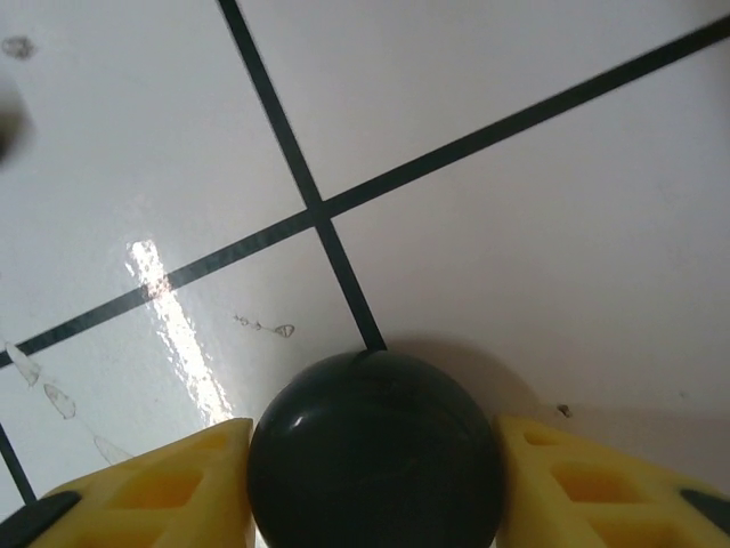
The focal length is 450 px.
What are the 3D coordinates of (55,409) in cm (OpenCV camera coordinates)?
(-7.7, 3.3, 11.2)

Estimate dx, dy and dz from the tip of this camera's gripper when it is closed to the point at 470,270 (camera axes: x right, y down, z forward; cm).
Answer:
(2.0, -3.6, 0.0)

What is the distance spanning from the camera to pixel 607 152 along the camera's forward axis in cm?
8.7

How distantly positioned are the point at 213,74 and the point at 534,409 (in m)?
0.10

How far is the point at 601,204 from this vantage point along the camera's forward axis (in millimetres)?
88

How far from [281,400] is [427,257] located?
41 millimetres

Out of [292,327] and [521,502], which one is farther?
[292,327]

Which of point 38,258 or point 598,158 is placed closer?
point 598,158

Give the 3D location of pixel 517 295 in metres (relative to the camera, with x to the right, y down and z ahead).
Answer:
(0.031, 0.003, 0.092)

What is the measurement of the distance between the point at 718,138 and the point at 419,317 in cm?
6.6

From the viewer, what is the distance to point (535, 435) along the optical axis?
81mm

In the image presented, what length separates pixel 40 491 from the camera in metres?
0.12

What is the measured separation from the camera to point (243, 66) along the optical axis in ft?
0.31

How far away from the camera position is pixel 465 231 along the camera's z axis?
9.2 cm

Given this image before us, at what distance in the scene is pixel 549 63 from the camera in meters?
0.09

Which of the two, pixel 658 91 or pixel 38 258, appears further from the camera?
pixel 38 258

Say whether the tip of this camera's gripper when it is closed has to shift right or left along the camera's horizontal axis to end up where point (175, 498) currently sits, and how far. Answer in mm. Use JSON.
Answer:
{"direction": "left", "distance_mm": 31}

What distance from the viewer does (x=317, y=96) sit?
0.09 metres

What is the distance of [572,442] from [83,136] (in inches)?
4.72

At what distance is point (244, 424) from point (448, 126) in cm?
7.2

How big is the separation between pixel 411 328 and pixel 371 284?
0.01 m

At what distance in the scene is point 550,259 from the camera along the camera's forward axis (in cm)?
9.1

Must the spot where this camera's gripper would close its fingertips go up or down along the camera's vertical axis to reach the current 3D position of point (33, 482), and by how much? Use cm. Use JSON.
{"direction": "down", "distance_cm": 1.8}

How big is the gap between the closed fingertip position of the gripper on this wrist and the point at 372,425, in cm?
1.7

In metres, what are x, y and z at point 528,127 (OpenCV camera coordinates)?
(0.032, -0.030, 0.088)
